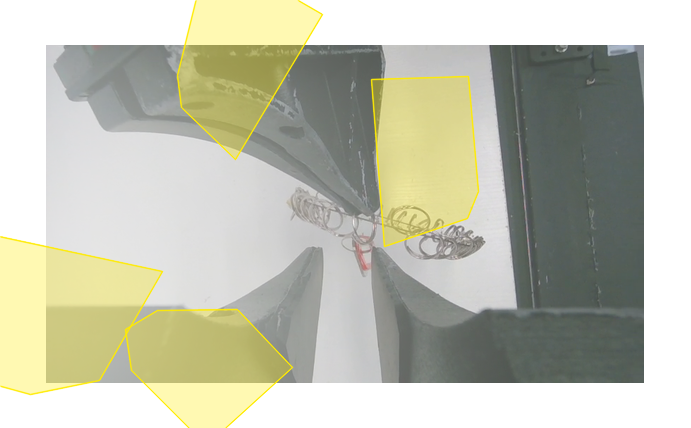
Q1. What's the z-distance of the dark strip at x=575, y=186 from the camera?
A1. 36.1 cm.

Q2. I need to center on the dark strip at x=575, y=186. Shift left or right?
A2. Right.

